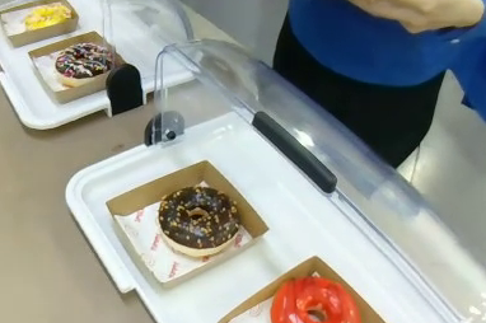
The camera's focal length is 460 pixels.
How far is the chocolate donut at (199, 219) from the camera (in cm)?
51.2
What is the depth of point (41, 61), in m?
0.736
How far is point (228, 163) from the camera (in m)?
0.608
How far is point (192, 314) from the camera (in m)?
0.474
